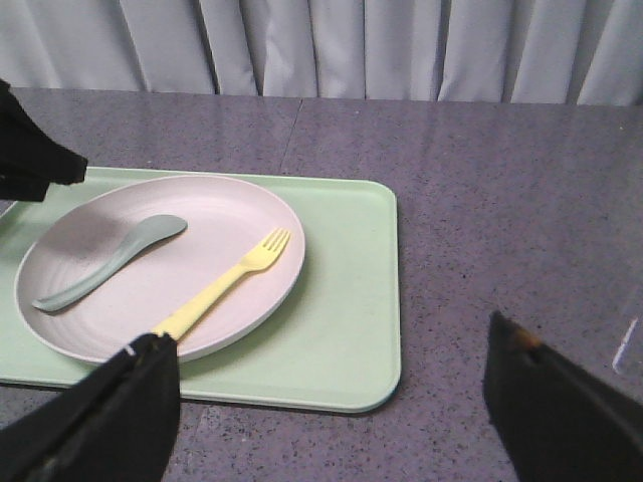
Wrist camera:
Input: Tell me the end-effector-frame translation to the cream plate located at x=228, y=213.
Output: Using the gripper's own axes, the move from the fingertips to the cream plate located at x=228, y=213 is 9.2 centimeters to the left, 8.2 centimeters down and 35.5 centimeters forward.
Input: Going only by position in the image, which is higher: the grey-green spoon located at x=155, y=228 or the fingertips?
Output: The grey-green spoon located at x=155, y=228 is higher in the image.
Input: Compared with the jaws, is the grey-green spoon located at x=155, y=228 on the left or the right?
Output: Left, judging by the image.
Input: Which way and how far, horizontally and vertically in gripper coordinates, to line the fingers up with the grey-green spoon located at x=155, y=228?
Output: You'd move 15.2 centimeters to the left and 8.5 centimeters down.
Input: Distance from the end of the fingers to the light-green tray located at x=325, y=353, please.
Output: Close to 24.8 centimeters.
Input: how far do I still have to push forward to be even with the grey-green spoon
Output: 32.0 centimeters.
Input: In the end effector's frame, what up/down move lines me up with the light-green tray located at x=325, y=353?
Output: The up/down move of the end effector in its own frame that lines it up with the light-green tray located at x=325, y=353 is 13.9 centimeters down.
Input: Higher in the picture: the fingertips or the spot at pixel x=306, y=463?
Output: In the picture, the fingertips appear higher than the spot at pixel x=306, y=463.
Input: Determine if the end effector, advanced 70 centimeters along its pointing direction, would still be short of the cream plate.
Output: no
